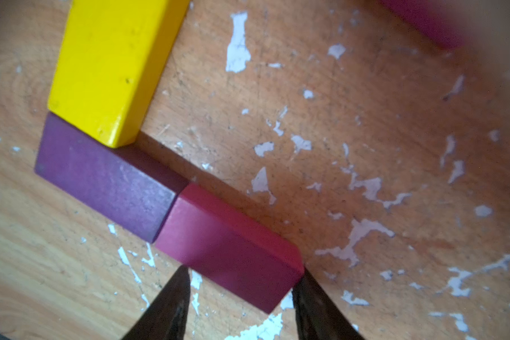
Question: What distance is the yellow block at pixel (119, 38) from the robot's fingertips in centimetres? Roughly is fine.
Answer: About 11 centimeters

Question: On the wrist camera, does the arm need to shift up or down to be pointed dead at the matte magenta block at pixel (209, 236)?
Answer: Up

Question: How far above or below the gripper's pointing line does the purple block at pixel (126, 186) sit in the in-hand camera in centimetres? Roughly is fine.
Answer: 5 centimeters up

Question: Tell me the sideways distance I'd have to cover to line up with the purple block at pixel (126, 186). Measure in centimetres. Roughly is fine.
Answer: 5 centimeters to the left

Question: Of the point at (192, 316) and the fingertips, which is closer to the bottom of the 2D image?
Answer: The point at (192, 316)

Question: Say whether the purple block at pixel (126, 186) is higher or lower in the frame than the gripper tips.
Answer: Higher

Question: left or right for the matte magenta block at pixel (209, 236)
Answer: Left

